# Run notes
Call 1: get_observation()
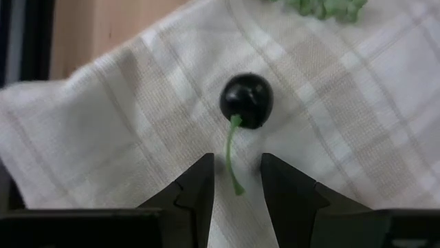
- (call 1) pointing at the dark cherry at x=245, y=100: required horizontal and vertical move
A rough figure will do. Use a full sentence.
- For a straight-on approach to the dark cherry at x=245, y=100, shift the end effector 0 millimeters right and 33 millimeters up.
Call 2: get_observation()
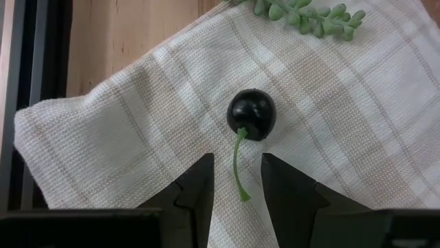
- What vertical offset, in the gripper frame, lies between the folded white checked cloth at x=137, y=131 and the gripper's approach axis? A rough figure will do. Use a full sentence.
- In the tool frame, the folded white checked cloth at x=137, y=131's up/down displacement from the approach line is 13 millimeters up.
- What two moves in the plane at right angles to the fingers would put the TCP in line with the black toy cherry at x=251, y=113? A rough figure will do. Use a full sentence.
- Relative to where the gripper currently aims, the black toy cherry at x=251, y=113 lies 4 millimeters right and 25 millimeters up.
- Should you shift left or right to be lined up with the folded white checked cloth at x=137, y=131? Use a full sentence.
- In the photo, the folded white checked cloth at x=137, y=131 is found to the left of the gripper.
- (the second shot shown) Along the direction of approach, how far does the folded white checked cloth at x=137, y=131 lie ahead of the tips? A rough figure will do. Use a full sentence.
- Along the tool axis, the folded white checked cloth at x=137, y=131 sits beyond the tool tip by 13 millimeters.
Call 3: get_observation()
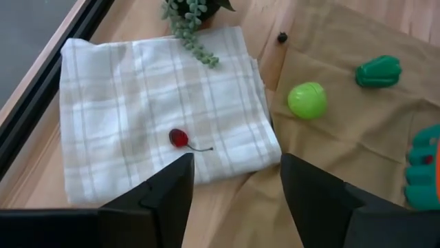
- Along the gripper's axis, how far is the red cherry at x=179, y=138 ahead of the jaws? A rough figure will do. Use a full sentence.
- In the gripper's forward direction, the gap from the tips to the red cherry at x=179, y=138 measures 141 millimeters.
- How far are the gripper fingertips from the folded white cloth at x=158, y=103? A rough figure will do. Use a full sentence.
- The folded white cloth at x=158, y=103 sits 191 millimeters from the gripper's fingertips.
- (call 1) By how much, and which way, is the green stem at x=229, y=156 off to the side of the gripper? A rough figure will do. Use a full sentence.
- Compared with the fingertips, the green stem at x=229, y=156 sits off to the side by 6 millimeters left.
